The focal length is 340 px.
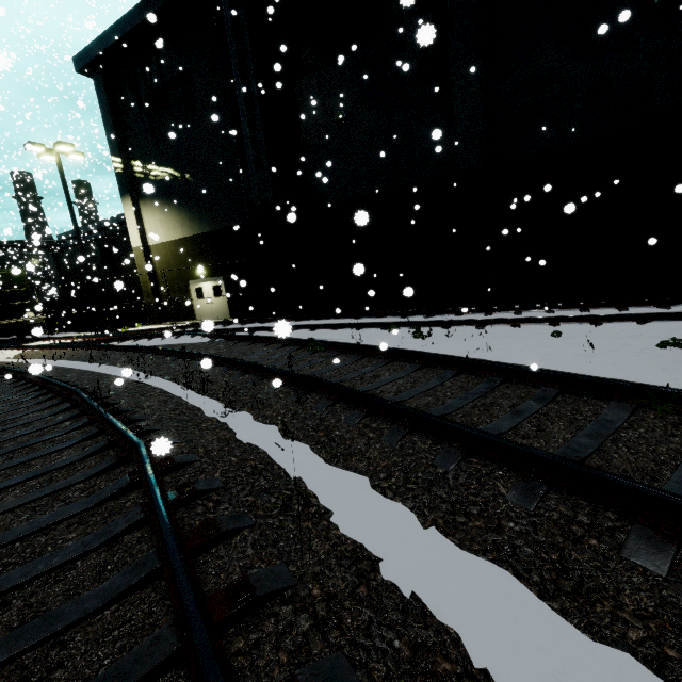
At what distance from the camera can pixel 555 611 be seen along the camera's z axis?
1.96 metres

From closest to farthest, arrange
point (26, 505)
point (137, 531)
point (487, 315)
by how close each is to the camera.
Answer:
1. point (137, 531)
2. point (26, 505)
3. point (487, 315)

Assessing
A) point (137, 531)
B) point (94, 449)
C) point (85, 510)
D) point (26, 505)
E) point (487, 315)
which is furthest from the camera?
point (487, 315)

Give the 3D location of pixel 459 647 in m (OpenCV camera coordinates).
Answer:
(0.64, 1.65, 1.83)

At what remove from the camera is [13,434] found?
18.0 ft

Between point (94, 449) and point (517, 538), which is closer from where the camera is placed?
point (517, 538)

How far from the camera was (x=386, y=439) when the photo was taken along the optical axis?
3.91 m

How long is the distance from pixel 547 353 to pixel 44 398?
10.5m

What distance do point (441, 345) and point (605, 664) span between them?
22.6 ft

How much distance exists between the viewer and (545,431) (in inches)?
146

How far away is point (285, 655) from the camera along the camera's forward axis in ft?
5.93

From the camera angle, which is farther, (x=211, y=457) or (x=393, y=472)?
(x=211, y=457)

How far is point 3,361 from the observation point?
14148 millimetres

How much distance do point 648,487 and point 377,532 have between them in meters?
1.92

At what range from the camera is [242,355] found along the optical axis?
936 centimetres

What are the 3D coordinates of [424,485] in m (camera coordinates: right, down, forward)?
(0.77, 1.32, 3.12)

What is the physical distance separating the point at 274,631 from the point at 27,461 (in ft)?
14.8

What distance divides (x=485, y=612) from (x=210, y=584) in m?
1.75

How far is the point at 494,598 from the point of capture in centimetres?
207

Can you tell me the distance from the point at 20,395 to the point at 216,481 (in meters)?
7.58

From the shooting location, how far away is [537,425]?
3.83m

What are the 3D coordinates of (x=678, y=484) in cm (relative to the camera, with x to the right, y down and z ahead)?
(263, 112, 266)

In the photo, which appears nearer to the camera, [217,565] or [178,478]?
[217,565]
